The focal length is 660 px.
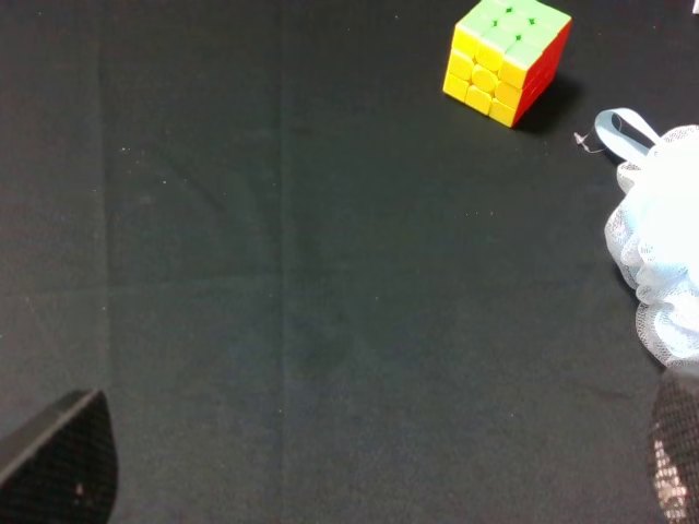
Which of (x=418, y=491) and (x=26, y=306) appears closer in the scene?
(x=418, y=491)

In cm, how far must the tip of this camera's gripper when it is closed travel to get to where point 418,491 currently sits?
22.8

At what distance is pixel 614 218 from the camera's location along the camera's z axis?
0.364 metres

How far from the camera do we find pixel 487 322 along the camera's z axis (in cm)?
37.9

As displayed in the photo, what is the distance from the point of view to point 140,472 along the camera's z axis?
337 mm

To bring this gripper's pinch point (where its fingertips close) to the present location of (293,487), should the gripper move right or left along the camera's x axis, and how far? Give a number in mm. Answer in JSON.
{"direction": "left", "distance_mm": 35}

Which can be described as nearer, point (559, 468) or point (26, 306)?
point (559, 468)

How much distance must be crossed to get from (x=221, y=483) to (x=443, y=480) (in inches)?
4.41

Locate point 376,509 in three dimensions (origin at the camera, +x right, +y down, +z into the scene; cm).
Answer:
(1.0, 12.0, 33.0)

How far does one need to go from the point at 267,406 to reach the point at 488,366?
123mm

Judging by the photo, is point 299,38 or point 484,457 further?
point 299,38

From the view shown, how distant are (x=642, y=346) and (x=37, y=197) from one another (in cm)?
37.4

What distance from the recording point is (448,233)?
1.342 feet

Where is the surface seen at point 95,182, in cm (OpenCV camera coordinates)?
(-16.6, -5.3, 42.7)

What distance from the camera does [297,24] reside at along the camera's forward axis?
1.649ft

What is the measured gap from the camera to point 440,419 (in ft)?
1.152

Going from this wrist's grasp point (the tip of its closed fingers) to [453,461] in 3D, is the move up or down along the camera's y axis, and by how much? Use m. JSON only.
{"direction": "down", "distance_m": 0.070}

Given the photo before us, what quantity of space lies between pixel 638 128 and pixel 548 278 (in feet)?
0.376

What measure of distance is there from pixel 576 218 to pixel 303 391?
0.200 meters

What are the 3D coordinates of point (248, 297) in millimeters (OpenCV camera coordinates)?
(-62, 18, 386)

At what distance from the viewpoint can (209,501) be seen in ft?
1.084

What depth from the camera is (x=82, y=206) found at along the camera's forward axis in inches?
16.42

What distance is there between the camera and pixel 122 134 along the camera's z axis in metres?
0.447

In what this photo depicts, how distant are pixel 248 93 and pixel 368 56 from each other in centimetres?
9.3

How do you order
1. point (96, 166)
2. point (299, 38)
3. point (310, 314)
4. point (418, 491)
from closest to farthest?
1. point (418, 491)
2. point (310, 314)
3. point (96, 166)
4. point (299, 38)

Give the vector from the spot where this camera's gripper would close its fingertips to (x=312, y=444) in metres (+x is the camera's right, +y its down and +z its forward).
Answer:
(-0.026, 0.063, 0.221)

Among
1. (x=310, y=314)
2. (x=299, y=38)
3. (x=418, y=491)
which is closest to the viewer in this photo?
(x=418, y=491)
